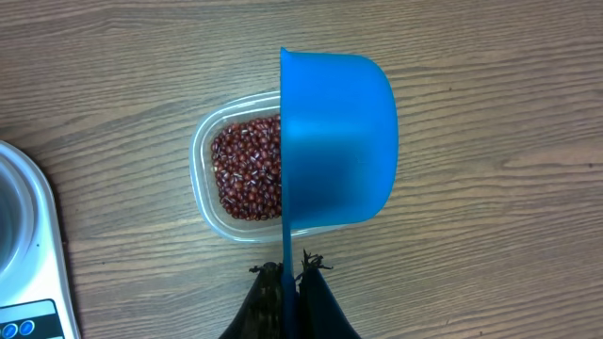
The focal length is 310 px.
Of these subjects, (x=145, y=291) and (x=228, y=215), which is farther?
(x=145, y=291)

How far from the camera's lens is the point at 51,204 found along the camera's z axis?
28.3 cm

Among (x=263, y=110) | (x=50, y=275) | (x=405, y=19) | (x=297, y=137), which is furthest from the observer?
(x=405, y=19)

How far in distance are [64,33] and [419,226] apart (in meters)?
0.415

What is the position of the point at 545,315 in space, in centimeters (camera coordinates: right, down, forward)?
(29.0, 17.4, 35.6)

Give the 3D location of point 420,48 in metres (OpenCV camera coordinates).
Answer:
(0.134, -0.132, 0.336)

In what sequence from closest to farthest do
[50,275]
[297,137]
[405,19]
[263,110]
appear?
[297,137]
[263,110]
[50,275]
[405,19]

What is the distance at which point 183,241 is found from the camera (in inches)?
12.21

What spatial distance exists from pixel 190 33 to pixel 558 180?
1.457ft

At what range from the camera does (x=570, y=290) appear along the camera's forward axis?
1.177ft

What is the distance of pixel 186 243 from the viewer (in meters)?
0.311

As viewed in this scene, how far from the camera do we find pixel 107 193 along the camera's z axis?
30.2 cm

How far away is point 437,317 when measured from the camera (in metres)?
0.341

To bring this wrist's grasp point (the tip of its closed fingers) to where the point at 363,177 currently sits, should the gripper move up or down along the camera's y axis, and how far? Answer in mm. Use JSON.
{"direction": "up", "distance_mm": 31}

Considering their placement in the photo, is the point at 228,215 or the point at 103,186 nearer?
the point at 228,215

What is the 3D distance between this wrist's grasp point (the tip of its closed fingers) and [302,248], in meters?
0.234

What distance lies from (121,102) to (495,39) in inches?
16.21

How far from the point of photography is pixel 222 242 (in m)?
0.315

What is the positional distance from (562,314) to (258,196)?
0.388 meters

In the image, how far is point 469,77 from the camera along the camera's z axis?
0.343 metres

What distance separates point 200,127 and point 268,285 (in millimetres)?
189

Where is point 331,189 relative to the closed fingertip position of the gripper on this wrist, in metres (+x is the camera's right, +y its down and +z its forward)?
(0.013, -0.027, 0.023)

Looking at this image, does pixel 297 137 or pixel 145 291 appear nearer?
pixel 297 137

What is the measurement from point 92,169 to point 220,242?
144 millimetres

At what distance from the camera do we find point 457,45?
13.41 inches

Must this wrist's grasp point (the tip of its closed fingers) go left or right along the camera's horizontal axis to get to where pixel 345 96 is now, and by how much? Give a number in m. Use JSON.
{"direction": "right", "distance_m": 0.017}

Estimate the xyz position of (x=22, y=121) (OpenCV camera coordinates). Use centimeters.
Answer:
(-26.8, -4.6, 29.3)
